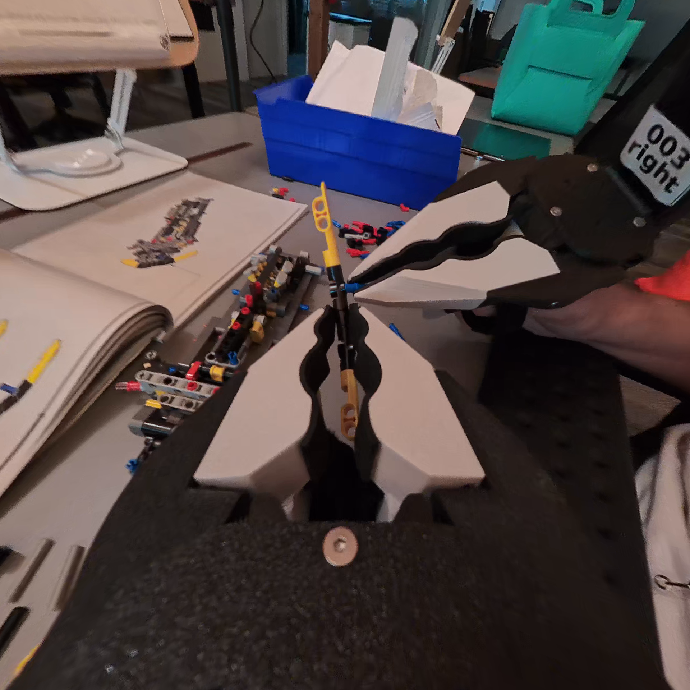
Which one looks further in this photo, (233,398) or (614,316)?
(614,316)

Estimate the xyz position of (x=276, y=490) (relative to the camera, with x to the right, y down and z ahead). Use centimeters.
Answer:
(-1.6, 3.3, 6.6)

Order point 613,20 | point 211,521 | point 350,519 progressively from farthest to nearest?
1. point 613,20
2. point 350,519
3. point 211,521

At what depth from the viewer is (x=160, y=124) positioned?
2.50 m

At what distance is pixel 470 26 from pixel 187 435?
144.92 inches

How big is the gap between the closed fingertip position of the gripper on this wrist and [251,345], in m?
0.11

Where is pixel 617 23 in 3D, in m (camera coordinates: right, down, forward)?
(0.737, -0.870, 0.784)

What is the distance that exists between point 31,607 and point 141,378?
10.9 cm

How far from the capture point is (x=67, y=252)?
0.915ft

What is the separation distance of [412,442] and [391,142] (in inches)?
16.69

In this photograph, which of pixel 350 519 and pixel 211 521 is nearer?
pixel 211 521

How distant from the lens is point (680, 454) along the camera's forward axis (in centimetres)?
21.7

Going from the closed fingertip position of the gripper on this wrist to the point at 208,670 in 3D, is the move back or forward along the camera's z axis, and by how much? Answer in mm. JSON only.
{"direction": "back", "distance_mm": 115}

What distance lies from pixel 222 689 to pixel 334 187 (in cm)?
50.4

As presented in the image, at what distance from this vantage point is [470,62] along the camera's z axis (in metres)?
3.07

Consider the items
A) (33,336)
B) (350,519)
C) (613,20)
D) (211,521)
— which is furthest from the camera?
(613,20)

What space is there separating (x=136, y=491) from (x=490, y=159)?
33.15 inches

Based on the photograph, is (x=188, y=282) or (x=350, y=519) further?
(x=188, y=282)

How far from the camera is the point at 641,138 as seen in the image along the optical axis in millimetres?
141

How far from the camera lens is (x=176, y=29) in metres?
0.36

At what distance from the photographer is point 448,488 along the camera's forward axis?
6.3cm

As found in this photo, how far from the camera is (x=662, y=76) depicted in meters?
0.85

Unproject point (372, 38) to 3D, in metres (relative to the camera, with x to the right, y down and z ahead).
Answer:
(0.457, -5.022, 4.745)

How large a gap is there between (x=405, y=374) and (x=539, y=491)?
45mm

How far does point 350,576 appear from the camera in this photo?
0.05 metres

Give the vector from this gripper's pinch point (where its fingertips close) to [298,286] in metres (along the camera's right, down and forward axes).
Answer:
(-0.046, -0.042, 0.128)

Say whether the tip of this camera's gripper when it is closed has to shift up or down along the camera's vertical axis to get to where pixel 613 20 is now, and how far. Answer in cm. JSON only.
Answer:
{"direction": "up", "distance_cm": 86.0}
